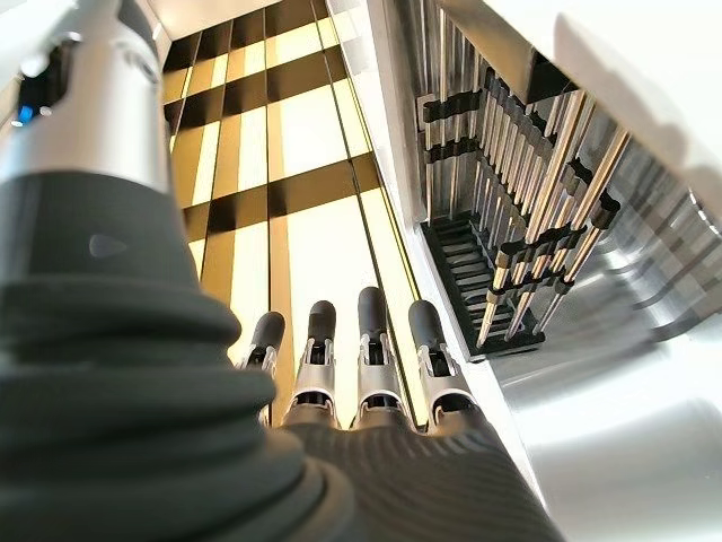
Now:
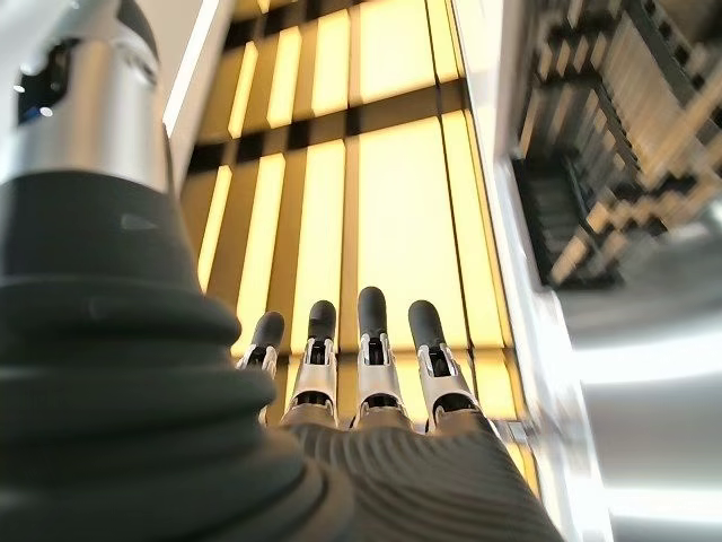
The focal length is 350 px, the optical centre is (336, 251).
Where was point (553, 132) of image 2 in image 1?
[452, 198]
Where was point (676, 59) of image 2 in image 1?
[536, 126]
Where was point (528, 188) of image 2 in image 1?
[439, 250]
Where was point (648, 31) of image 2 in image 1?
[509, 106]
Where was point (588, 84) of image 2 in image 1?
[472, 156]
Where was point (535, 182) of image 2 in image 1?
[445, 245]
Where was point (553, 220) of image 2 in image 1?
[468, 282]
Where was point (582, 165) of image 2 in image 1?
[485, 229]
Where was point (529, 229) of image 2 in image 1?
[448, 291]
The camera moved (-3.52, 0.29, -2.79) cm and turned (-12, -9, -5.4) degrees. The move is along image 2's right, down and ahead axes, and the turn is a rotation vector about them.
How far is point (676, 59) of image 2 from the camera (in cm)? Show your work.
Same point in image 1: (536, 126)
Lens distortion: too large to triangulate
Depth by eye: about 25.8 cm
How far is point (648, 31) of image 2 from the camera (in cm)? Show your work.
Same point in image 1: (509, 106)
Lens distortion: too large to triangulate
Depth by eye: about 28.4 cm
